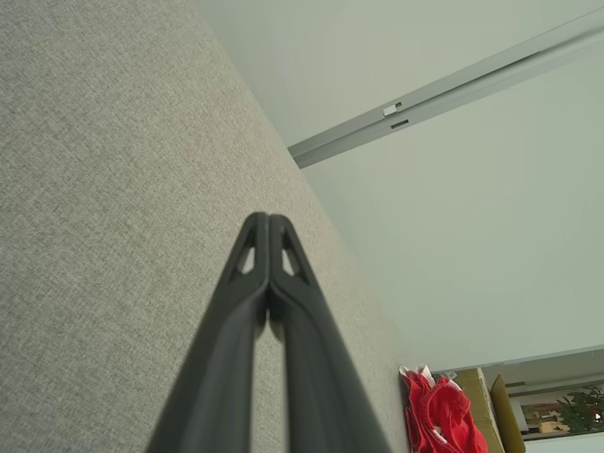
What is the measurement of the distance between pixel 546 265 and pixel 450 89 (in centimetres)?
49.6

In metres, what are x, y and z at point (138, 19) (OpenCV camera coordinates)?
(-0.109, -0.140, 0.234)

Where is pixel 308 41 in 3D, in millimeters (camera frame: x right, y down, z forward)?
(12, -312, 623)

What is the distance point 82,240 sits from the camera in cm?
15.4

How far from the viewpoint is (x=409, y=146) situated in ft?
2.482

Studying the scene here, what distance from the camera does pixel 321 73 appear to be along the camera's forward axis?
2.191 ft

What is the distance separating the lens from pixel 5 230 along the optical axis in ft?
0.415

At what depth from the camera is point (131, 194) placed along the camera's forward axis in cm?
18.5

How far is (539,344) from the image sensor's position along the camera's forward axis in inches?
43.33

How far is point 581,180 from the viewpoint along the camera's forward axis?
0.771 meters

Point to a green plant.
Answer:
[602,408]

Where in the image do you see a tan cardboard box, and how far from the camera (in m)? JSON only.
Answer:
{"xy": [507, 424], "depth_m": 1.283}

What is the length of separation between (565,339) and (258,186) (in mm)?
1103

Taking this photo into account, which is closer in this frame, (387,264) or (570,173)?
(570,173)

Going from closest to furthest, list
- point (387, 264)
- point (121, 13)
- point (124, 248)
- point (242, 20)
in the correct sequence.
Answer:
point (124, 248) < point (121, 13) < point (242, 20) < point (387, 264)

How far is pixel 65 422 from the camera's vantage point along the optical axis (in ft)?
0.439

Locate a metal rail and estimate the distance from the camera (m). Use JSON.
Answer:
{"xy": [519, 55], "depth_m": 0.630}

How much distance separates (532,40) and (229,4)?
1.579 feet

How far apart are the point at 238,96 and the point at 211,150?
0.339 ft

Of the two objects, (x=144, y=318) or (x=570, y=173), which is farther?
(x=570, y=173)
